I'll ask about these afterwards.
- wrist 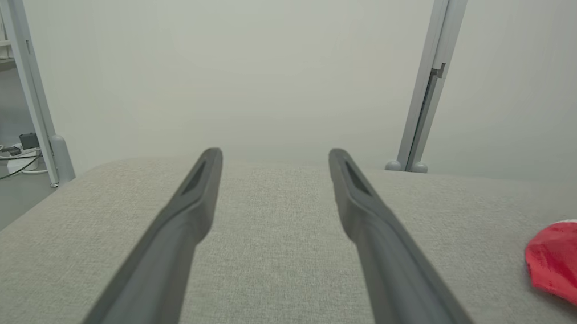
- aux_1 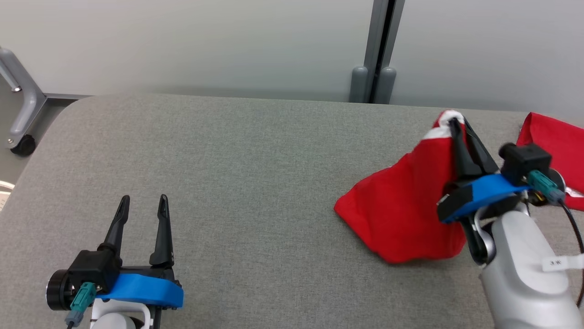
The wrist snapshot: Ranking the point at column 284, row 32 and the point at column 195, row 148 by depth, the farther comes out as the point at column 195, row 148.
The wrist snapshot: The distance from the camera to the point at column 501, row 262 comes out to 28.6 cm.
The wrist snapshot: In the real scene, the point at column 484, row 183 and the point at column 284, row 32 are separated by 49.2 cm, point to point.
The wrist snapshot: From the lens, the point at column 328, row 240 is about 30.4 cm away.
